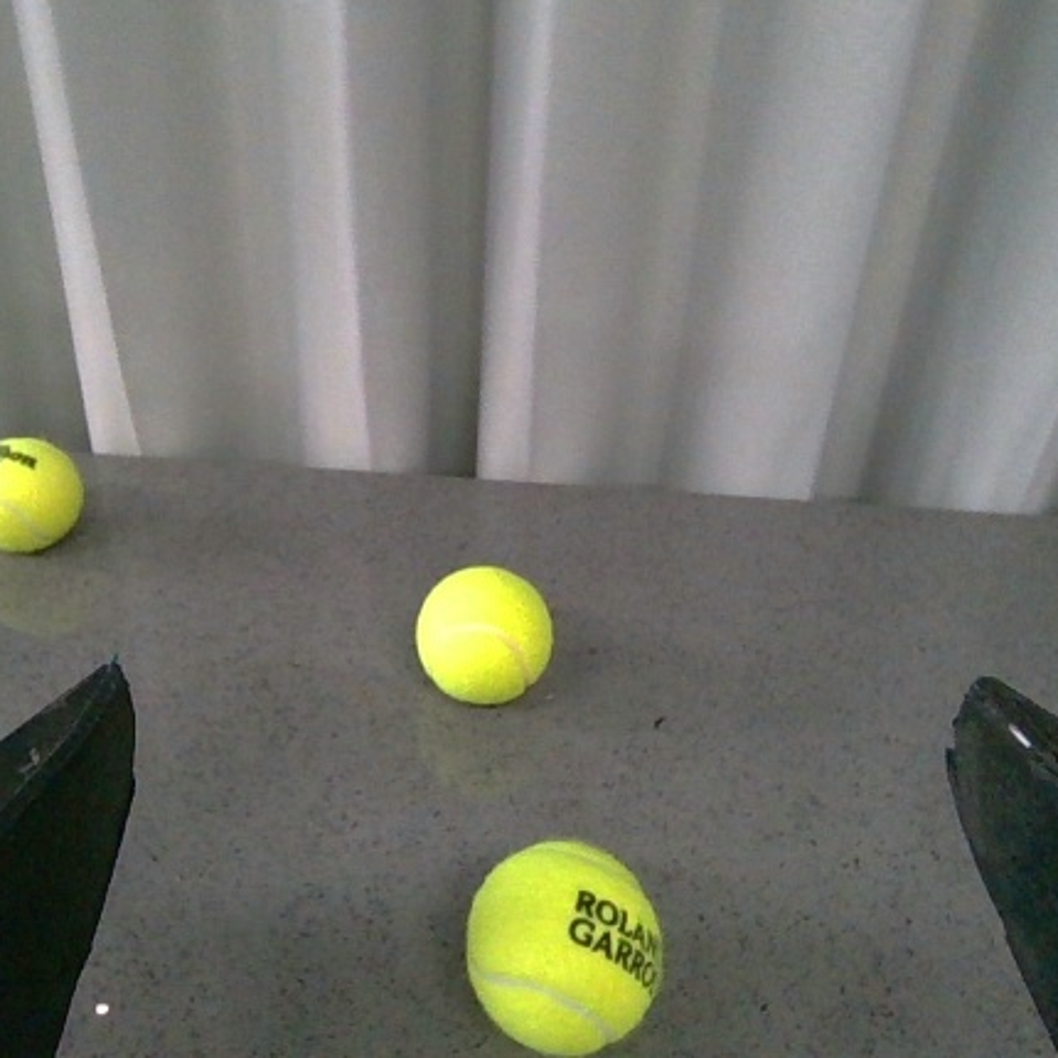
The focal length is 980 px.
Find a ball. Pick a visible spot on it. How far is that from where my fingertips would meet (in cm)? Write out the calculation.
Where the fingertips would meet: at (523, 699), depth: about 10.0 cm
Ball: at (562, 943), depth: about 31.5 cm
Ahead = object depth - fingertip depth = 31.5 - 10.0 = 21.5 cm
Right of the fingertips: about 2.9 cm
Down from the fingertips: about 12.7 cm
Total distance = sqrt(ahead^2 + right^2 + down^2) = sqrt(21.5^2 + 2.9^2 + 12.7^2) = 25.1 cm
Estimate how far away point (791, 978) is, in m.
0.368
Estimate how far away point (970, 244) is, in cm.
60.8
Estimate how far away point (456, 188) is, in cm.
61.0
